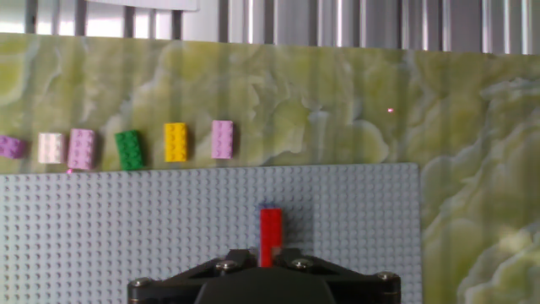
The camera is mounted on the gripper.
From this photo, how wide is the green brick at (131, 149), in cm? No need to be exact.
2 centimetres

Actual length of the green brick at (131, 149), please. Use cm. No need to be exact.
3 centimetres

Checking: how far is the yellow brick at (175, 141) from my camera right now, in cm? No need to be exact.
31 centimetres

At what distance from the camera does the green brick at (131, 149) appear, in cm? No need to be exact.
31 centimetres

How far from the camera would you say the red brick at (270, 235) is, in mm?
287 millimetres

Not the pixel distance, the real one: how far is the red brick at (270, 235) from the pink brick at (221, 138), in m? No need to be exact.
0.09 metres

